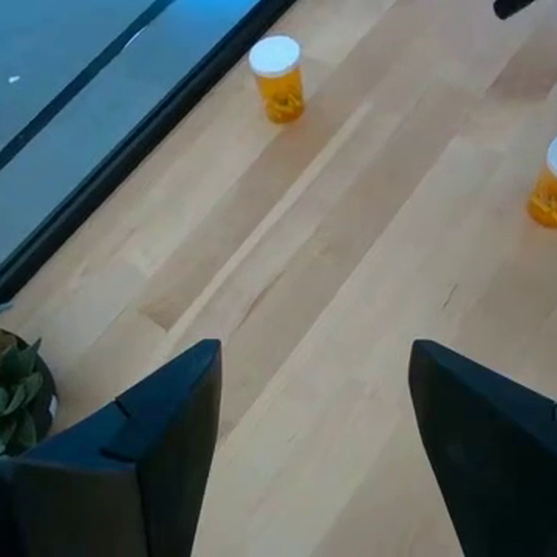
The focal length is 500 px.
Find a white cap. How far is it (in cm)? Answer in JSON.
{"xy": [276, 53], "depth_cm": 43.9}
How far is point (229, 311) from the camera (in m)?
0.415
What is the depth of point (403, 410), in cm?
35.8
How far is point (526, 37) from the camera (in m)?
0.483
